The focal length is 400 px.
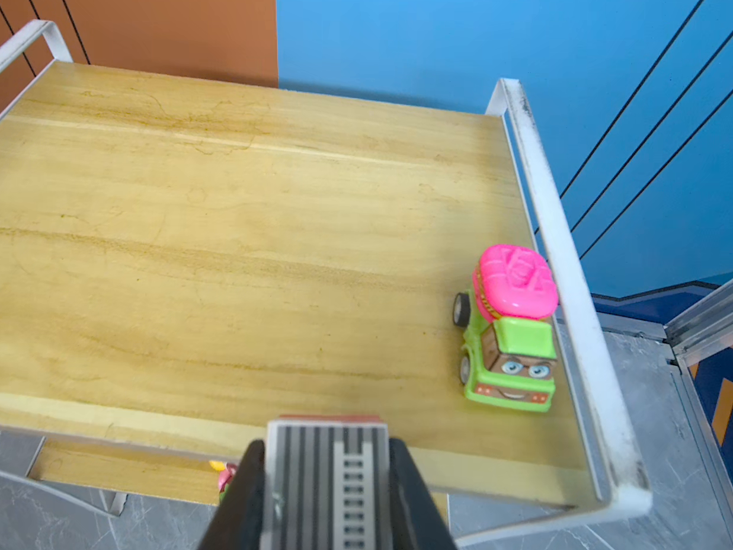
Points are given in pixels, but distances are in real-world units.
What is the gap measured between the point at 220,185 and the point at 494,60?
0.274 m

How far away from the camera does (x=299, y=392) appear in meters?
0.151

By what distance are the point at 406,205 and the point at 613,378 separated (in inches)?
4.23

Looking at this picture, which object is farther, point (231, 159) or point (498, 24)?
point (498, 24)

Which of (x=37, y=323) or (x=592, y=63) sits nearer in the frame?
(x=37, y=323)

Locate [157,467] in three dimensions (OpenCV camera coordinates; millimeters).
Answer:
(-149, 126, 283)

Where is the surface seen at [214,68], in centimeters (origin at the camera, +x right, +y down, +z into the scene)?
(-15.2, -19.3, 36.7)

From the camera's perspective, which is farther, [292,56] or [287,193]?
[292,56]

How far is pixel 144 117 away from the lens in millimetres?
211

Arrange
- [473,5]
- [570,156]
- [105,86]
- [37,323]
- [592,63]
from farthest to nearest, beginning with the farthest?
[570,156], [592,63], [473,5], [105,86], [37,323]

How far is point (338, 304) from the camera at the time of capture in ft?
0.561

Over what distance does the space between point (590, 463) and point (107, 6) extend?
46.0cm

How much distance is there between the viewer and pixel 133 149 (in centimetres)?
19.8

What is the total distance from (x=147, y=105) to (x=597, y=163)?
1.384 ft

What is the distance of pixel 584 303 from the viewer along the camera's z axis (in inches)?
6.29

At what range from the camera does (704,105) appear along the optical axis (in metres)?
0.369

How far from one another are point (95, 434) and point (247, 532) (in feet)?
0.315

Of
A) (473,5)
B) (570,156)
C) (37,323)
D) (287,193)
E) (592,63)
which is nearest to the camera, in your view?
(37,323)

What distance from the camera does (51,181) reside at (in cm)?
18.0

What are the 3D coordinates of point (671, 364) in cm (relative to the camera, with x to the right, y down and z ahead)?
(41.9, 11.1, 62.0)

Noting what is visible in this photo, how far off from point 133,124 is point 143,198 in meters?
0.055

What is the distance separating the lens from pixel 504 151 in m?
0.239

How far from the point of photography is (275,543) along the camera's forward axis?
0.268ft
